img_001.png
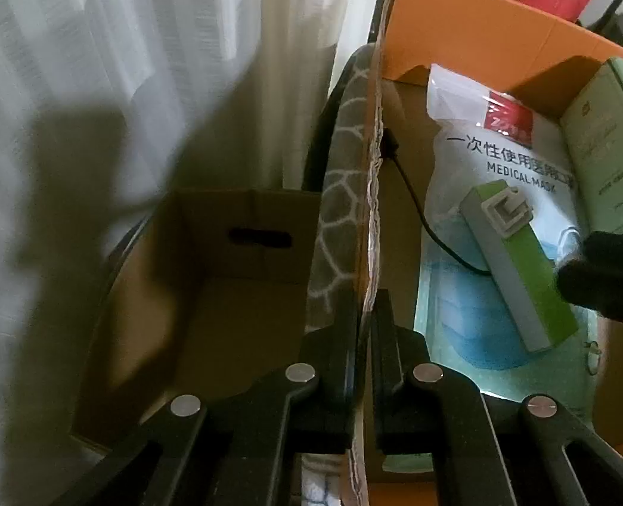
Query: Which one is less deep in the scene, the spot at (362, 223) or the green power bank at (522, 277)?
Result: the spot at (362, 223)
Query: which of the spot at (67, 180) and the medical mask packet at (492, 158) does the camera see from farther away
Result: the spot at (67, 180)
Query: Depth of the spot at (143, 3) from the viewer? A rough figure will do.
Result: 20 cm
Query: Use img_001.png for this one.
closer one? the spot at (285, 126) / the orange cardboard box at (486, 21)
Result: the orange cardboard box at (486, 21)
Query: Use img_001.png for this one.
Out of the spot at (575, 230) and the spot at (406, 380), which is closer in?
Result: the spot at (406, 380)
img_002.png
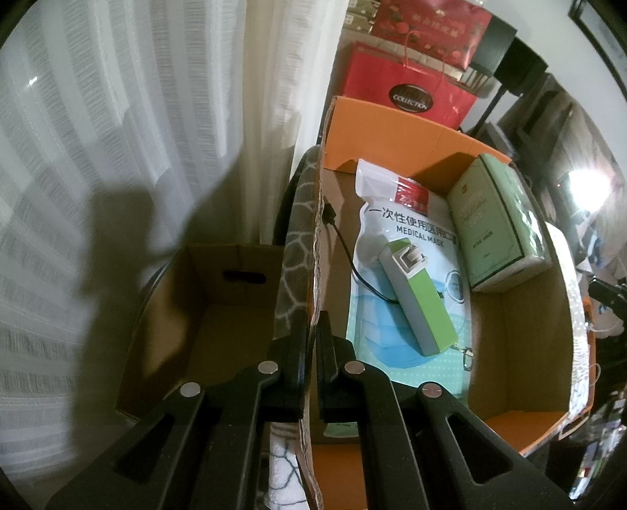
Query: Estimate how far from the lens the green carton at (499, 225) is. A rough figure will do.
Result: 19 cm
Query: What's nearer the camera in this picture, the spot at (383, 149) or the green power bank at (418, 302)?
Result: the green power bank at (418, 302)
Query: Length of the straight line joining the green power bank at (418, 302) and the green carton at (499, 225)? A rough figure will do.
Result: 11 cm
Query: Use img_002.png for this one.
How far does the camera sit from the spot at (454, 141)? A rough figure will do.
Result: 22 cm
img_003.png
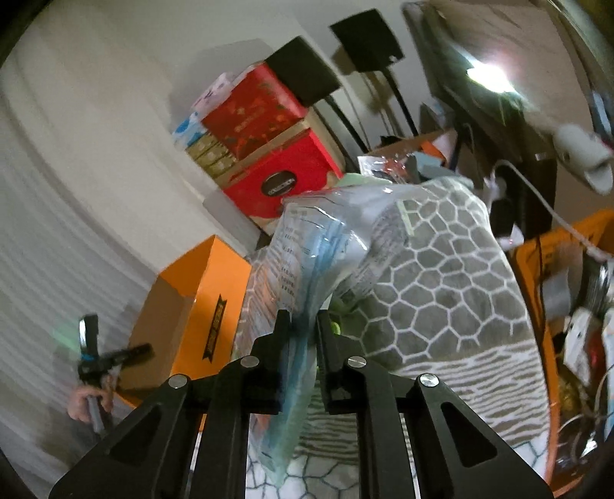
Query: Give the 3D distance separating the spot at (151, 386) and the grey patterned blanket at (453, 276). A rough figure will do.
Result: 55 cm
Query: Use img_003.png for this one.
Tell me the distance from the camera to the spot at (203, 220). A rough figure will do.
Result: 66 cm
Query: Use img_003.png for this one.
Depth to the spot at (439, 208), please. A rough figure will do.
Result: 27 cm
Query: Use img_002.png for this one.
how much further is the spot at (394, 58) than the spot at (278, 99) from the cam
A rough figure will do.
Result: 18 cm
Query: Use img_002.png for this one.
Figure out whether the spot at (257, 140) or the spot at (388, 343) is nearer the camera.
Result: the spot at (388, 343)
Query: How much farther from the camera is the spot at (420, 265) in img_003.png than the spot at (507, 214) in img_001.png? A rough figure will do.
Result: 6 cm
